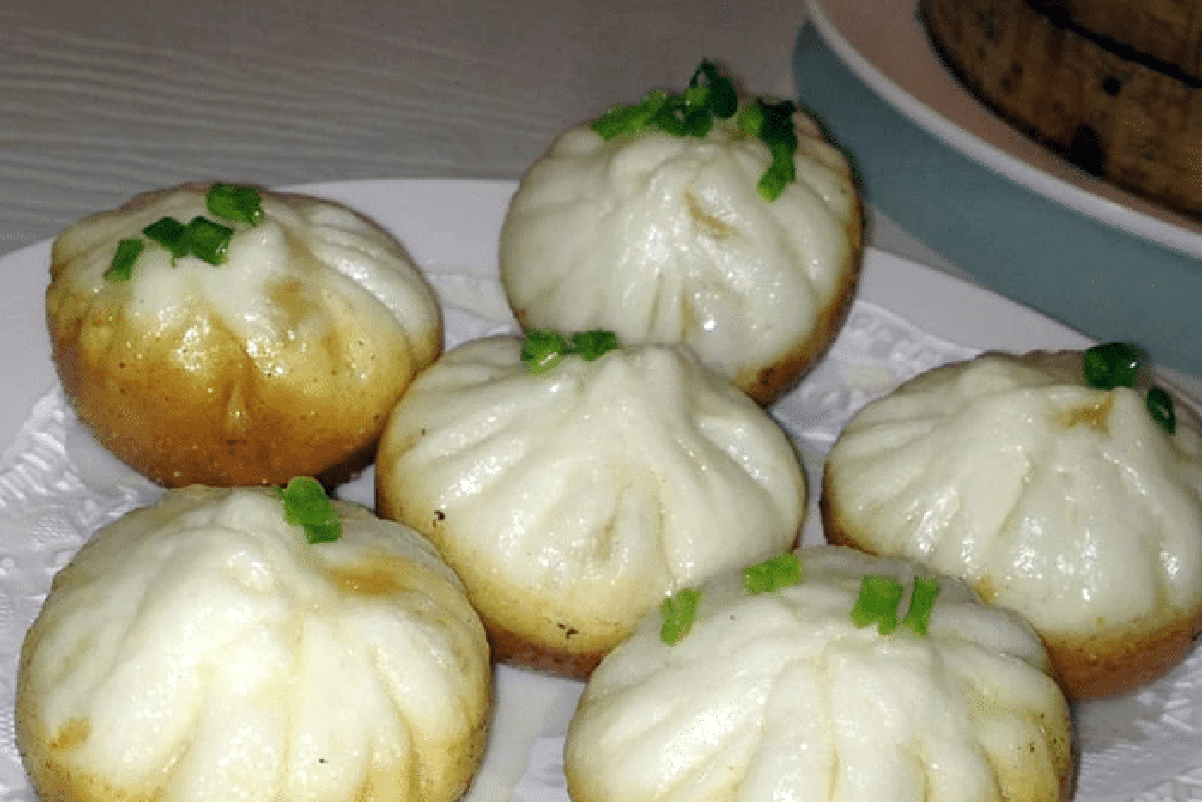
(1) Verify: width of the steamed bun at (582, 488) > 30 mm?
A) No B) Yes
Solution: B
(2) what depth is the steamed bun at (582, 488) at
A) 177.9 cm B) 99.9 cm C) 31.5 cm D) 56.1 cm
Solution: C
